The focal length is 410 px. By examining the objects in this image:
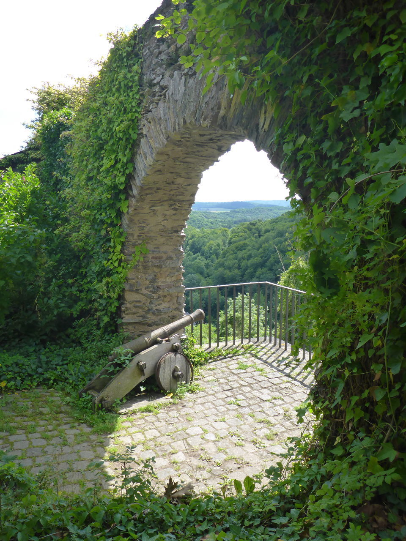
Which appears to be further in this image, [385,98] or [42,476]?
[42,476]

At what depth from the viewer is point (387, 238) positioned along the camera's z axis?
174 centimetres

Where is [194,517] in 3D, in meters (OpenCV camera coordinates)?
(-0.05, 1.35, 2.26)

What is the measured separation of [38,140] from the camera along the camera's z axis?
8.20 meters

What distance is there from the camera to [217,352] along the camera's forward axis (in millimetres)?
6281

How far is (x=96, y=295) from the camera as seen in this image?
577 cm

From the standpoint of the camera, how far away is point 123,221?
17.6 ft

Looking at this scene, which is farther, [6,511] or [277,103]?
[277,103]

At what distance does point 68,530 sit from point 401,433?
1.68m

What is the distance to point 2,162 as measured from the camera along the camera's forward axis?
9438 mm

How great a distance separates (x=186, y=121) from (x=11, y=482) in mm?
3077

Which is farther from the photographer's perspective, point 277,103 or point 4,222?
point 4,222

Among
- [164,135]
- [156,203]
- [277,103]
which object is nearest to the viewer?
[277,103]

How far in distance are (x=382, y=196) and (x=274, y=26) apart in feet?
4.74

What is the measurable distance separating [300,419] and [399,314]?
85cm

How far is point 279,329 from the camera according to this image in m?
6.49

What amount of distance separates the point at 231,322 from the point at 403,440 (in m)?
14.0

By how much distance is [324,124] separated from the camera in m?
2.13

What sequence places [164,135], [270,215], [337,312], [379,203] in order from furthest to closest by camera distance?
[270,215], [164,135], [337,312], [379,203]

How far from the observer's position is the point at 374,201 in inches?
59.4

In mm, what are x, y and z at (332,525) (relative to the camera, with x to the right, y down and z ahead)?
(559, 1098, 1788)

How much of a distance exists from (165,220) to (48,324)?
2.16m

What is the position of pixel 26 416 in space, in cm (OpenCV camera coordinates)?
(-177, 146, 415)
